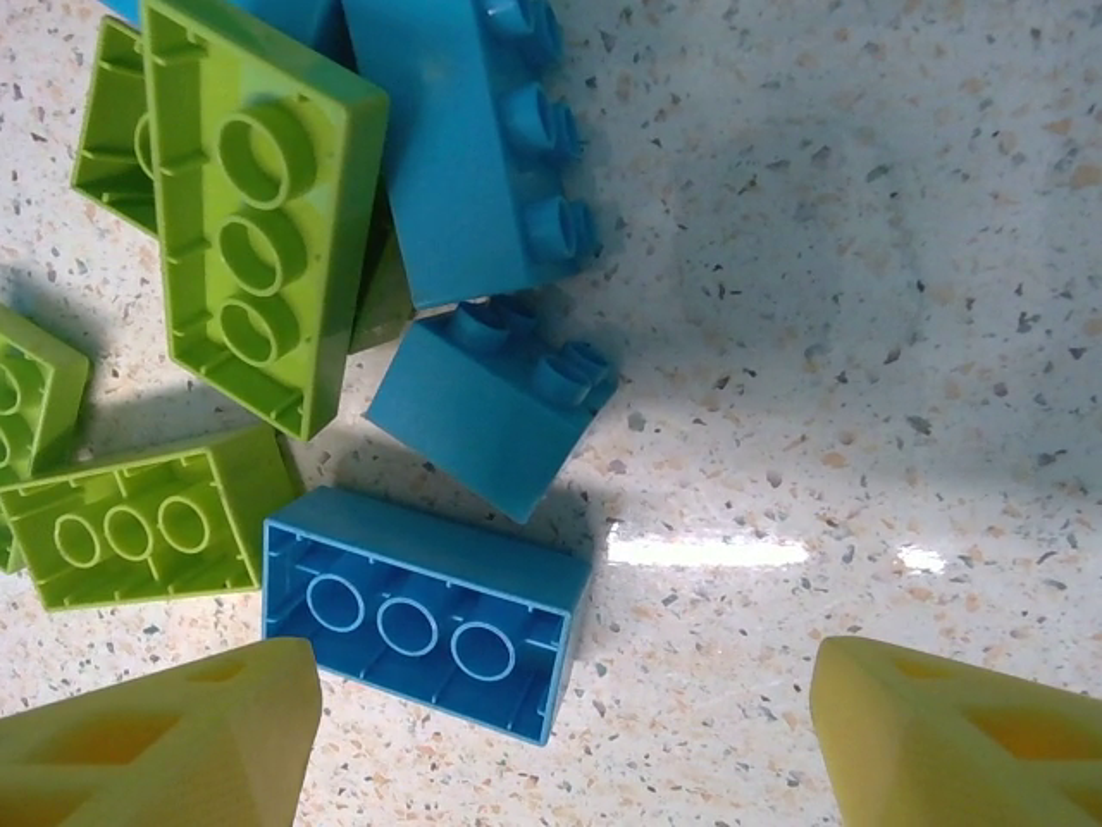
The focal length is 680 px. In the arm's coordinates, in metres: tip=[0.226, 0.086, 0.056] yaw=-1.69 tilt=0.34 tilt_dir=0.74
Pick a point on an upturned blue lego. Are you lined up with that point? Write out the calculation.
Upturned blue lego: at (431, 612)
Spot straight below the gripper: (623, 533)
Error right in the image: about -0.033 m
Error up in the image: about -0.010 m
Image right, in the arm's axes = (cos(yaw), sin(yaw)) = (cos(-1.69), sin(-1.69)) = (-0.119, -0.993)
Image up, in the arm's axes = (-sin(yaw), cos(yaw)) = (0.993, -0.119)
Move = error right * image right + error up * image up = -0.033 * (-0.119, -0.993) + (-0.010) * (0.993, -0.119) = (-0.006, 0.034) m
New position = tip + move = (0.226, 0.086) + (-0.006, 0.034) = (0.220, 0.120) m
Length of the move = sqrt((-0.006)^2 + 0.034^2) = 0.035 m
Lined up (within 0.02 m)? 0.035 >= 0.02, so no
